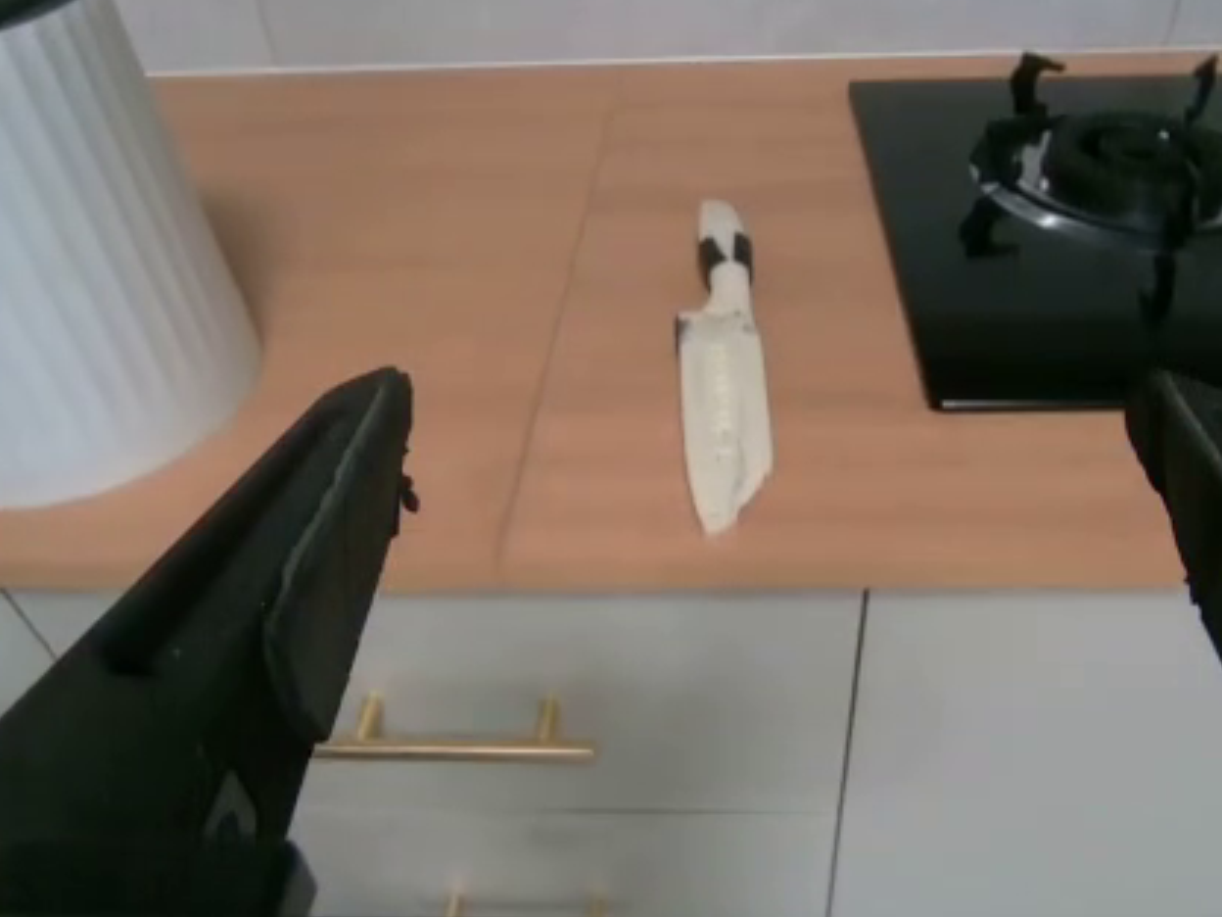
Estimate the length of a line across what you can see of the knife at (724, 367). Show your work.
Physical size ≈ 4.2 cm
Opposite edges: (680, 371), (762, 364)
Size in pixels = √((762 - 680)² + (371 - 364)²) = 82 px
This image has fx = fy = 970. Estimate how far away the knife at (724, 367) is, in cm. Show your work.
Depth = focal length · physical size / size in pixels = 970 · 4.2 / 82 = 49.7 cm
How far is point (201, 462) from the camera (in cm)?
45.9
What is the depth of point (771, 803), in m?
0.594
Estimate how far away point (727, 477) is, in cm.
43.4
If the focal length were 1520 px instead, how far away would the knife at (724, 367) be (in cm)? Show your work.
Depth = focal length · physical size / size in pixels = 1520 · 4.2 / 82 = 77.9 cm
